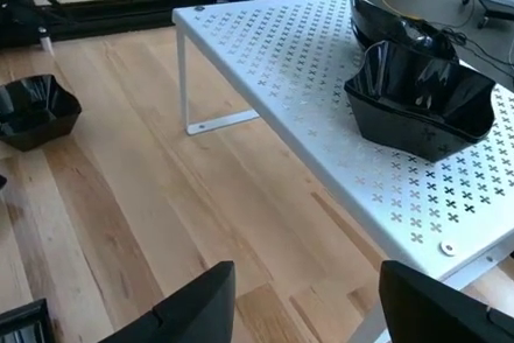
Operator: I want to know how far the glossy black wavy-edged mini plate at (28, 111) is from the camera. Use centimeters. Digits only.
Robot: 40.2
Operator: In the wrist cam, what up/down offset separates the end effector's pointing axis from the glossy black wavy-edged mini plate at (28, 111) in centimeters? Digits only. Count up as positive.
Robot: 1.4
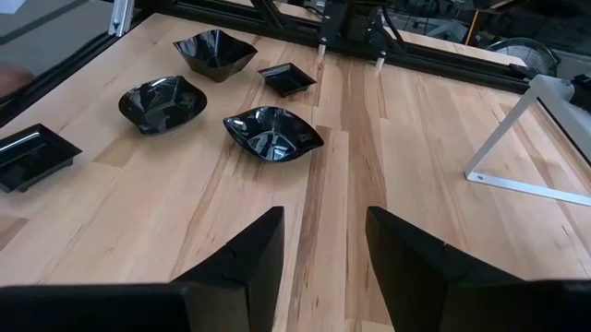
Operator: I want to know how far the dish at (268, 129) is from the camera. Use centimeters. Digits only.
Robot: 34.7
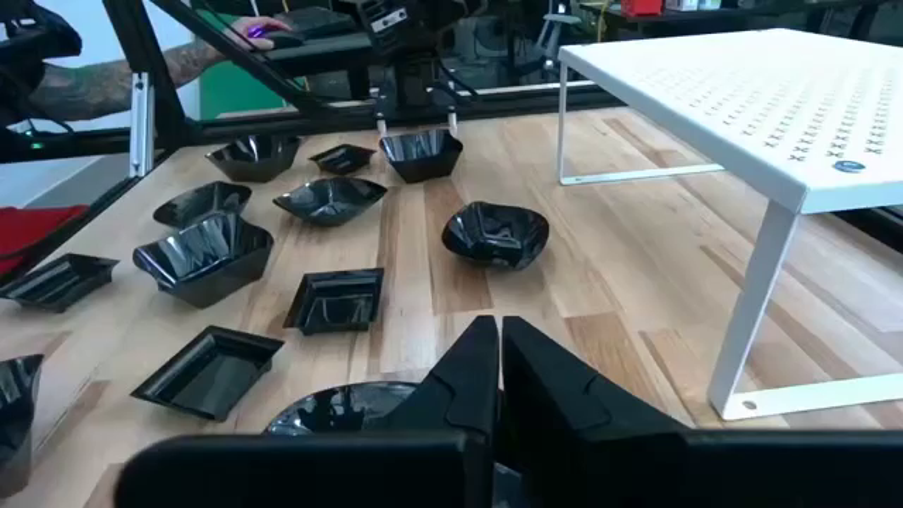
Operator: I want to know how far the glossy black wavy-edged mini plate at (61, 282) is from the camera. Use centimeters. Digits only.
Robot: 37.5
